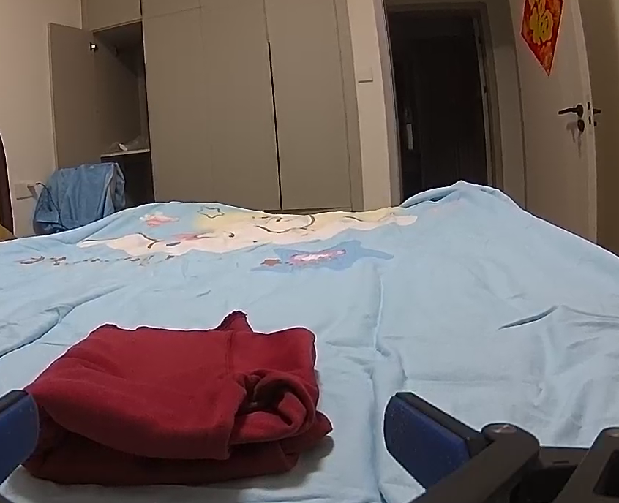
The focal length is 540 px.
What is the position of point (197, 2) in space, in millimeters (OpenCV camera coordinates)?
(-656, -1570, 3125)

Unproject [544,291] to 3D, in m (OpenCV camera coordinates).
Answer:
(0.334, 0.055, 0.720)

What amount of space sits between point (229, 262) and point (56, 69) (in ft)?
8.497

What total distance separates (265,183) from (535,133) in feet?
5.288

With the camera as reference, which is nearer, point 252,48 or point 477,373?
point 477,373

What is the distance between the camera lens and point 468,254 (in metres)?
0.974

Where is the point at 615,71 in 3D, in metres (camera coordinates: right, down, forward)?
(1.628, -0.907, 2.389)

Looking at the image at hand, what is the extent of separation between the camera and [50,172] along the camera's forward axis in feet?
9.820

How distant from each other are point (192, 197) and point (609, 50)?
2623 millimetres

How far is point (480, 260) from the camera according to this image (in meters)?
0.919

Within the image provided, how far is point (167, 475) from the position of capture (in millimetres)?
337

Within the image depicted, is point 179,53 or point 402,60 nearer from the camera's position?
point 179,53

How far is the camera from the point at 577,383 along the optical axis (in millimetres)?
453

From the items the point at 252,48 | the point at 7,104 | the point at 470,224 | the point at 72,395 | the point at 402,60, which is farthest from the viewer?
the point at 402,60

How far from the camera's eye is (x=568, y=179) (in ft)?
7.914

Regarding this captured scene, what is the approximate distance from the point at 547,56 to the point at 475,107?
199.3 cm

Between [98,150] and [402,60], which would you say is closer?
[98,150]

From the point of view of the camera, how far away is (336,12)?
3024 mm

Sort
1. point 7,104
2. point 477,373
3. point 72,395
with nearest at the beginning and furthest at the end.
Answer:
point 72,395 → point 477,373 → point 7,104

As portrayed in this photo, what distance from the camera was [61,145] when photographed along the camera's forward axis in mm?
3085

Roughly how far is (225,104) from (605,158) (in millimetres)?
2257

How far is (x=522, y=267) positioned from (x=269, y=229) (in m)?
0.907

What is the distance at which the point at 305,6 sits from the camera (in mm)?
3043
